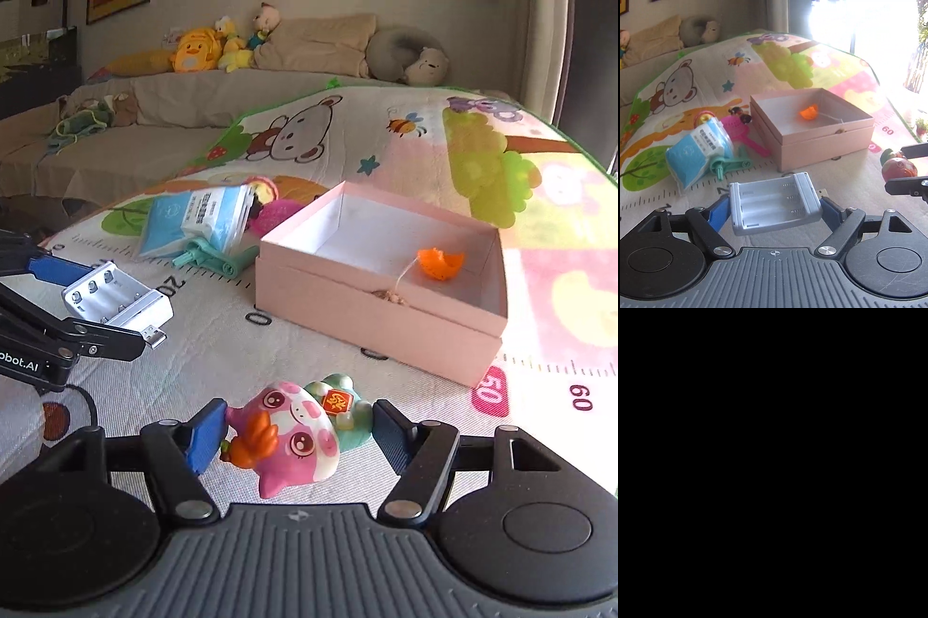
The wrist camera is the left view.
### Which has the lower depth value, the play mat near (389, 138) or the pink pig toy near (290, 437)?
the pink pig toy

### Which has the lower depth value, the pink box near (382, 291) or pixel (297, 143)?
the pink box near (382, 291)

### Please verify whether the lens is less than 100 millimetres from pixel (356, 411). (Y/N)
N

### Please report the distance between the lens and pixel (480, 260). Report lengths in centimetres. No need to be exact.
38 centimetres

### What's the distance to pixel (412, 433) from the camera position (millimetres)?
96 millimetres

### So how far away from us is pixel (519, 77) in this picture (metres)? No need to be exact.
0.70 metres

